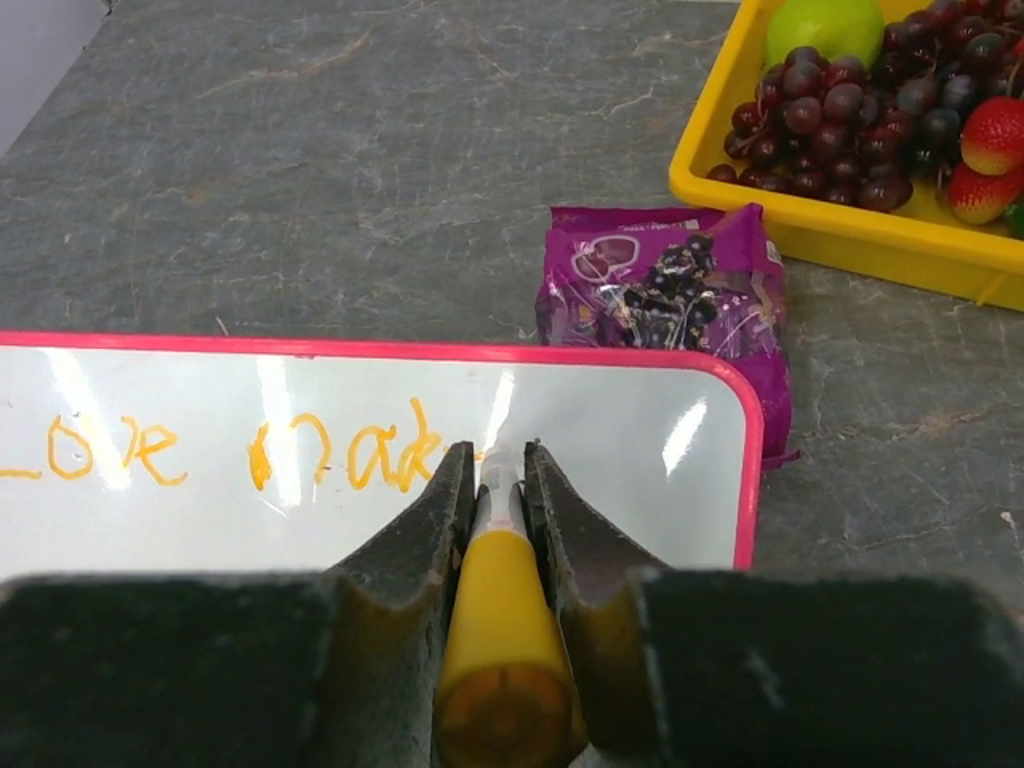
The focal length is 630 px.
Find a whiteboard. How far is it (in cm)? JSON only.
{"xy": [157, 455], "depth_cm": 23.4}
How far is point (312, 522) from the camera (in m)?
0.23
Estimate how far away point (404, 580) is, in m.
0.07
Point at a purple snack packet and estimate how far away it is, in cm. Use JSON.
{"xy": [663, 279], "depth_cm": 33.4}
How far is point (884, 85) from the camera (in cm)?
40.7
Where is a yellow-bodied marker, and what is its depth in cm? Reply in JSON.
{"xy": [506, 696], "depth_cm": 6.4}
